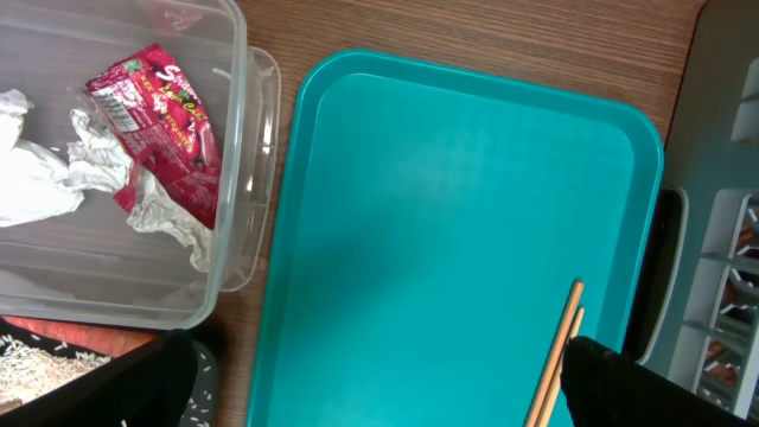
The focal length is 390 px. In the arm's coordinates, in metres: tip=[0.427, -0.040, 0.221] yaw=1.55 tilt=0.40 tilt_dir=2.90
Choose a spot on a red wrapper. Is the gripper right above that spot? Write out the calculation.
Red wrapper: pixel (144, 94)
Where the gripper would land: (353, 237)
Offset right in the picture ≈ -0.150 m
Offset up in the picture ≈ 0.105 m
Picture right, in the arm's axes = (cos(yaw), sin(yaw)) = (cos(1.55), sin(1.55)) = (0.021, 1.000)
Picture up, in the arm's axes = (-sin(yaw), cos(yaw)) = (-1.000, 0.021)
Move = offset right × picture right + offset up × picture up = -0.150 × (0.021, 1.000) + 0.105 × (-1.000, 0.021) = (-0.108, -0.148) m
Target = tip + move = (0.427, -0.040) + (-0.108, -0.148) = (0.319, -0.188) m
Distance to move = √((-0.108)² + (-0.148)²) = 0.183 m
Lined up (within 0.02 m)? 0.183 ≥ 0.02, so no
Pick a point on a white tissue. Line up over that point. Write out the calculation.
White tissue: pixel (36, 199)
Where the gripper would land: (353, 237)
Offset right in the picture ≈ -0.232 m
Offset up in the picture ≈ 0.029 m
Picture right, in the arm's axes = (cos(yaw), sin(yaw)) = (cos(1.55), sin(1.55)) = (0.021, 1.000)
Picture up, in the arm's axes = (-sin(yaw), cos(yaw)) = (-1.000, 0.021)
Move = offset right × picture right + offset up × picture up = -0.232 × (0.021, 1.000) + 0.029 × (-1.000, 0.021) = (-0.034, -0.231) m
Target = tip + move = (0.427, -0.040) + (-0.034, -0.231) = (0.393, -0.271) m
Distance to move = √((-0.034)² + (-0.231)²) = 0.233 m
Lined up already (within 0.02 m)? 0.233 ≥ 0.02, so no
